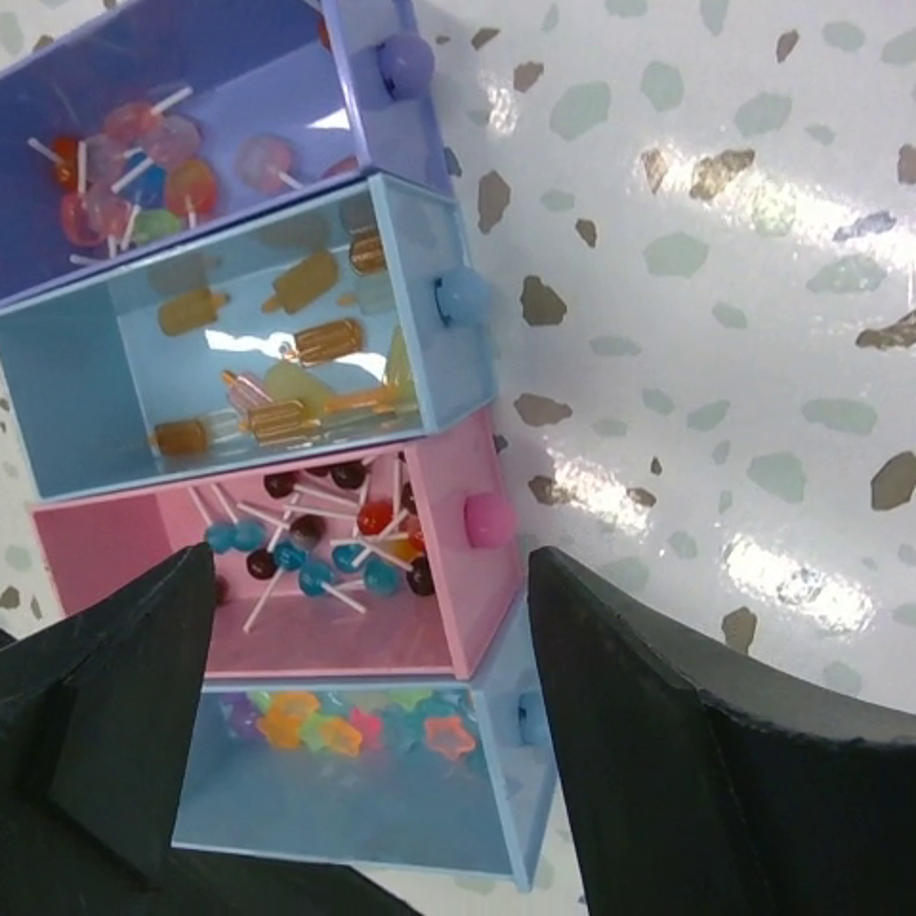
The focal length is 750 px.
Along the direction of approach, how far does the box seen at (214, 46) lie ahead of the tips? 20.5cm
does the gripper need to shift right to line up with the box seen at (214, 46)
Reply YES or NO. NO
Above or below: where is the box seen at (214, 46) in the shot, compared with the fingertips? above
